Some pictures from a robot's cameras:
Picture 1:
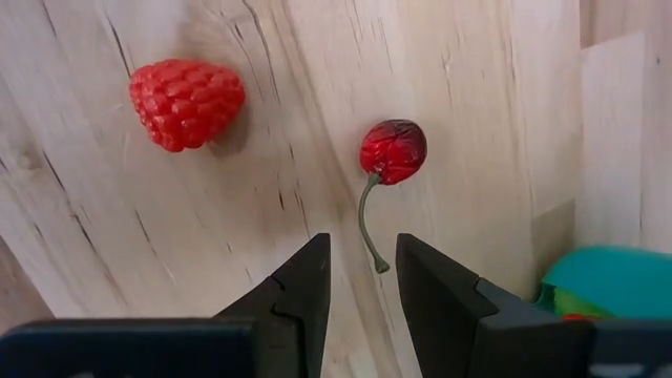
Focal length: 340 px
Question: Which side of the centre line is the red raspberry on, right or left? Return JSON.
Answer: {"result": "left"}

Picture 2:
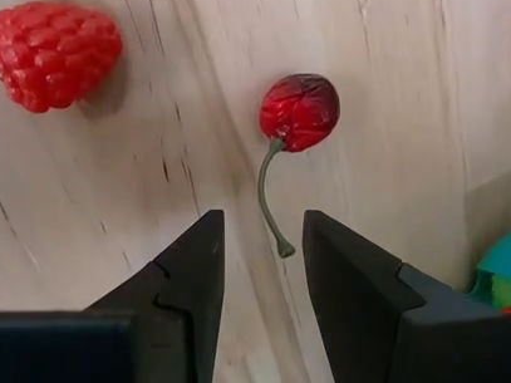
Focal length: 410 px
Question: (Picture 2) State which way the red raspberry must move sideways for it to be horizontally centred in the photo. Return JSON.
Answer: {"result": "right"}

